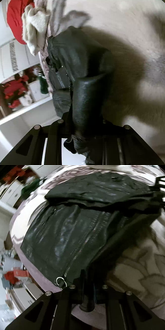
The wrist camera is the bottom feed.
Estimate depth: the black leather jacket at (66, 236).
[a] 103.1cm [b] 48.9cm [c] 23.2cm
[c] 23.2cm

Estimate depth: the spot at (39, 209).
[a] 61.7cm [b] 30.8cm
[b] 30.8cm

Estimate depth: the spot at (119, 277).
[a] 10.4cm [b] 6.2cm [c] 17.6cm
[c] 17.6cm

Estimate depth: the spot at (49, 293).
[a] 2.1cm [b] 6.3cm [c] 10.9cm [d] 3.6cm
[b] 6.3cm

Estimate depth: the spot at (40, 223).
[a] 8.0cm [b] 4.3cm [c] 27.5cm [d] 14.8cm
[c] 27.5cm

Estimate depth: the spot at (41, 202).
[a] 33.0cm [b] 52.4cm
[a] 33.0cm

